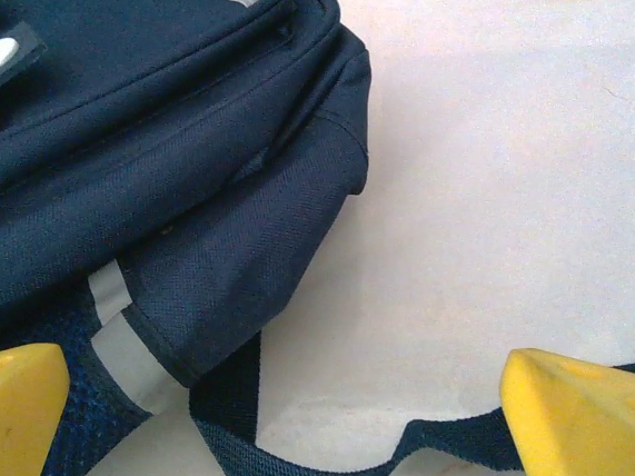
The looping strap at (246,435) on the left side of the tool?
[a] Yes
[b] No
a
Quick check: fingertips to the looping strap at (246,435), along the approach axis, how far?
1.0in
Find how much the looping strap at (246,435) is above or below the end effector axis, per the wrist camera.
[a] down: 2.3in
[b] up: 2.3in
a
